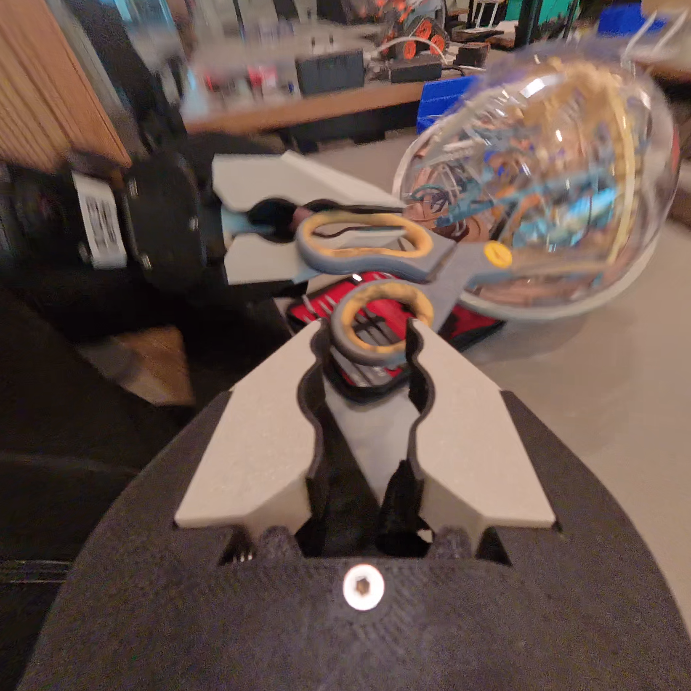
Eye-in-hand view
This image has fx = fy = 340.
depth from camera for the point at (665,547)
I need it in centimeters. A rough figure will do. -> 19 cm.
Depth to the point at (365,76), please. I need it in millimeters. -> 744 mm.
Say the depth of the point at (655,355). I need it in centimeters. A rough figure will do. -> 28 cm.
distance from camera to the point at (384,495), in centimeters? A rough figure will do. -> 23 cm.
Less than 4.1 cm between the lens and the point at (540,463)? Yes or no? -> No.
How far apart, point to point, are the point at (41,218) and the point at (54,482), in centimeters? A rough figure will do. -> 11 cm.
